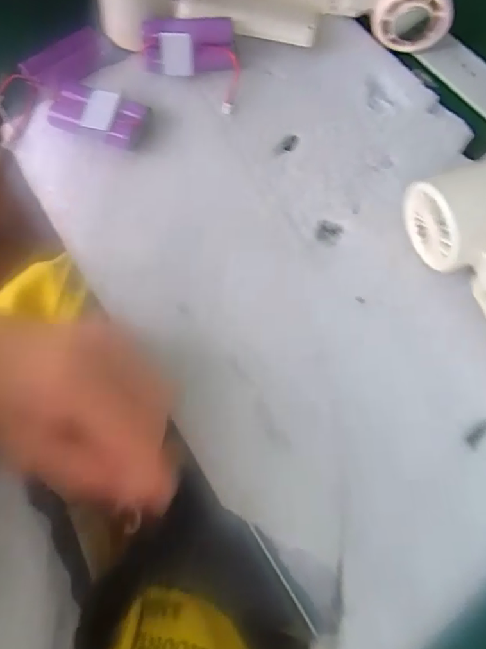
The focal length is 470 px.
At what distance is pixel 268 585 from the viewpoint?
36.7 cm

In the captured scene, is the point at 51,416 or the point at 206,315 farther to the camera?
the point at 206,315

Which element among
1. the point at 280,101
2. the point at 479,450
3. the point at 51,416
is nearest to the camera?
the point at 51,416

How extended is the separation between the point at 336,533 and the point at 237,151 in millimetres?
242

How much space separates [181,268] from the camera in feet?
0.986

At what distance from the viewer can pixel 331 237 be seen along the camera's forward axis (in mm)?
304

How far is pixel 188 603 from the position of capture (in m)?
0.328

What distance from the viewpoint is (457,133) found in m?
0.318

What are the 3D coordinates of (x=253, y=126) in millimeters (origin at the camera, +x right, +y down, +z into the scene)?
(8, -145, 327)

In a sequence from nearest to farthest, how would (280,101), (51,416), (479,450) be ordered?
(51,416)
(479,450)
(280,101)

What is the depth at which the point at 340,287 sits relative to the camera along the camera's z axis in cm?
29.1

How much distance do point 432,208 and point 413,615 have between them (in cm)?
20.1

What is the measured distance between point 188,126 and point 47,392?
0.211 metres

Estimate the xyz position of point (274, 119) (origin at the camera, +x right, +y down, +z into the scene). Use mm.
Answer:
(23, -150, 327)

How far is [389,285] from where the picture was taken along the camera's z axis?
0.289 metres

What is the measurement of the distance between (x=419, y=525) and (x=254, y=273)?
0.162 m

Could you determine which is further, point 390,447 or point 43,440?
point 390,447

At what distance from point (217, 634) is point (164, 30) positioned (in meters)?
0.395

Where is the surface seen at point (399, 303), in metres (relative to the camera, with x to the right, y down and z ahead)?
(0.096, -0.014, 0.285)

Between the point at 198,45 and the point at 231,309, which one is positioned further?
the point at 198,45

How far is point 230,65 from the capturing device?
0.334 m

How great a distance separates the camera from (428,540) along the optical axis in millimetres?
249

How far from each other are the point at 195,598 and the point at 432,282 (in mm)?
248
